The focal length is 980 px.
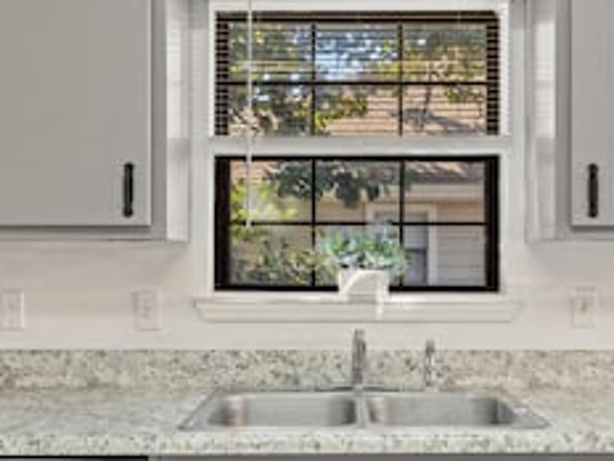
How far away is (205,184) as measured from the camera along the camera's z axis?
300cm

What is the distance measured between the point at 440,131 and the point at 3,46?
1234 mm

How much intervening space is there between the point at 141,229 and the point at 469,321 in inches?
38.6

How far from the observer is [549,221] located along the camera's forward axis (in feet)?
8.37

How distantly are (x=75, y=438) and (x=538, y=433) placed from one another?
102cm

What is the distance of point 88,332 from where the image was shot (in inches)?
117

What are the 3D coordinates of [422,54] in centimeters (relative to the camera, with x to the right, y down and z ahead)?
(35, -53, 298)

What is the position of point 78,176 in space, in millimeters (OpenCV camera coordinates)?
(-574, -136, 2578)

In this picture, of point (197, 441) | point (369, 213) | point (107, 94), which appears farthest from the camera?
point (369, 213)

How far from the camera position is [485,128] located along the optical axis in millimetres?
2956

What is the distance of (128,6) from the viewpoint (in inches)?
101

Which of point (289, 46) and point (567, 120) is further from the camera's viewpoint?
point (289, 46)

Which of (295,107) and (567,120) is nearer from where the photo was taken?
(567,120)

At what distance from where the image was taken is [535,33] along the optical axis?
276cm

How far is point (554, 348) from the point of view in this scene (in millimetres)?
2831

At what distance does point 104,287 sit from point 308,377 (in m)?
0.66

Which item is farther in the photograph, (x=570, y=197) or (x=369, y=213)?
(x=369, y=213)

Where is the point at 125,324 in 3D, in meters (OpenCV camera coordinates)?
(-0.53, 0.28, 2.96)

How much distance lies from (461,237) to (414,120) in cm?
38

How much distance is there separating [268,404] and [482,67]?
118 centimetres

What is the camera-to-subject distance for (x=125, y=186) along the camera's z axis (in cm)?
257

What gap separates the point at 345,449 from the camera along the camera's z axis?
6.99 ft

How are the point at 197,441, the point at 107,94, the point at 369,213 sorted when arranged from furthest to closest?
the point at 369,213 > the point at 107,94 > the point at 197,441
